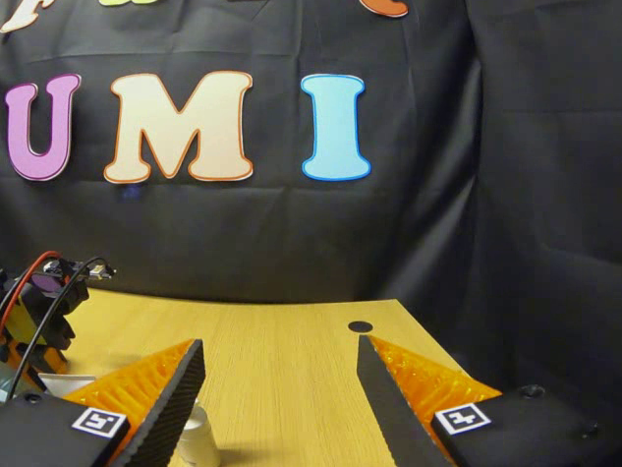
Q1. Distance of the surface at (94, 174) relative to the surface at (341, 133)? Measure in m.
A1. Approximately 0.630 metres

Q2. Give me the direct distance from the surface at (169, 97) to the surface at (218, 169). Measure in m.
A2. Approximately 0.244 metres

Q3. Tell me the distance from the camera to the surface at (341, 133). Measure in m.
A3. Approximately 0.737 metres

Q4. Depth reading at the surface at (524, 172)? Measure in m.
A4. Approximately 0.696 metres

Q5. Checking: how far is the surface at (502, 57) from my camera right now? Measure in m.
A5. Approximately 0.679 metres

